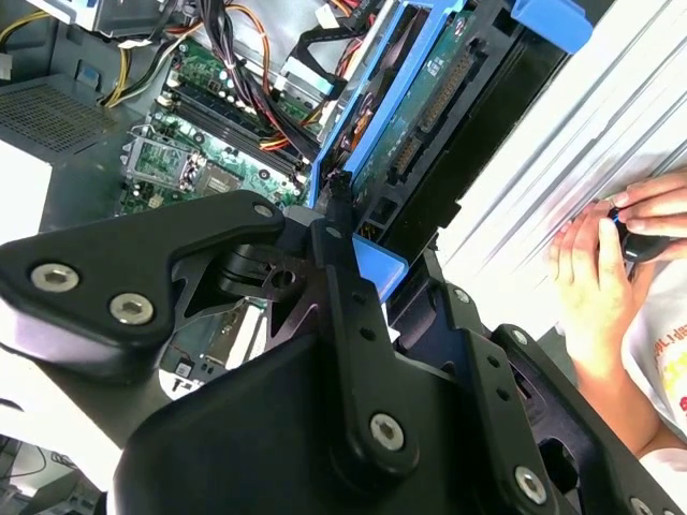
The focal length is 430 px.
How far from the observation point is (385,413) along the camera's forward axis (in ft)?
0.219

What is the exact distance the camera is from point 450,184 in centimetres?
12.5

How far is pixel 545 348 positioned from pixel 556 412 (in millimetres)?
534

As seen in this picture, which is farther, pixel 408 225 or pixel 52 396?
pixel 408 225

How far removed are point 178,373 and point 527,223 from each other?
399 mm

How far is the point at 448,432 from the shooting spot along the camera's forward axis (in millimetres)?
76

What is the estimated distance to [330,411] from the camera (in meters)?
0.068

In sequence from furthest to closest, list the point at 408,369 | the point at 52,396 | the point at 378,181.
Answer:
the point at 378,181 > the point at 408,369 > the point at 52,396

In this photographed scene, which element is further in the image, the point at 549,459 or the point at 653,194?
the point at 653,194

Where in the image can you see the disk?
[419,107]

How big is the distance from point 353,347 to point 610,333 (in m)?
0.500

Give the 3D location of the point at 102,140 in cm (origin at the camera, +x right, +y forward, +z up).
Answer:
(-20.9, 36.9, 10.1)

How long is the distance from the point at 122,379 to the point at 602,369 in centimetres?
58.1

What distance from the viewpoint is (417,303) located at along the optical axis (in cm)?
13.2

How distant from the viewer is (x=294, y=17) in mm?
387

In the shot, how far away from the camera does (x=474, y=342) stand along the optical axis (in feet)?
0.314

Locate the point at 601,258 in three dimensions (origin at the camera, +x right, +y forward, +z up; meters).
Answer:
(0.261, 0.425, -0.003)

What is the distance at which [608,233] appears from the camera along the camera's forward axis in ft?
1.345
